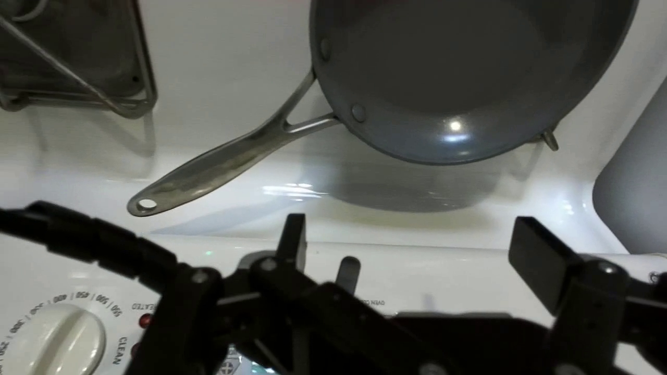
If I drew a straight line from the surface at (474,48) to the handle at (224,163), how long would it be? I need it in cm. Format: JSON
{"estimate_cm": 20.8}

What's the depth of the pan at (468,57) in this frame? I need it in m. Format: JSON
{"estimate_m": 0.297}

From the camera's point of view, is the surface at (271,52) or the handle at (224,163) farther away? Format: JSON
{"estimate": "surface at (271,52)"}

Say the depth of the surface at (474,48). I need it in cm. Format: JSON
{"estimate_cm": 29.4}

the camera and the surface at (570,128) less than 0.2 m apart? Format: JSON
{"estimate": false}

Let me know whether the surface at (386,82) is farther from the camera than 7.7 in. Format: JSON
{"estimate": true}

